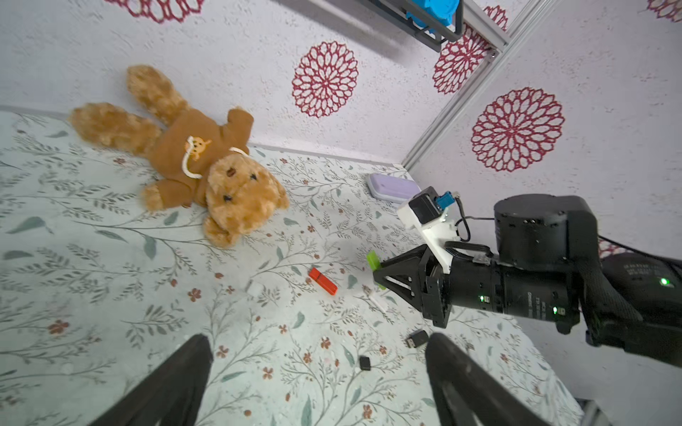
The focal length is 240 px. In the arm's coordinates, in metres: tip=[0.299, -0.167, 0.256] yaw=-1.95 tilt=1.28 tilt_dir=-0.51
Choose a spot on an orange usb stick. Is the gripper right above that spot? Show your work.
Orange usb stick: pixel (316, 274)
Spot straight below the gripper: (228, 422)
Gap right in the picture ≈ 0.094 m
Gap up in the picture ≈ 0.191 m
Picture right, in the arm's axes = (cos(yaw), sin(yaw)) = (cos(-1.95), sin(-1.95)) = (-0.370, -0.929)
Picture up, in the arm's axes = (-sin(yaw), cos(yaw)) = (0.929, -0.370)
Move = gap right * picture right + gap up * picture up = 0.094 * (-0.370, -0.929) + 0.191 * (0.929, -0.370) = (0.143, -0.158) m
Target = tip + move = (0.299, -0.167) + (0.143, -0.158) = (0.442, -0.325) m
Distance to move = sqrt(0.143^2 + (-0.158)^2) = 0.213 m
Lined up (within 0.02 m)? 0.213 >= 0.02, so no
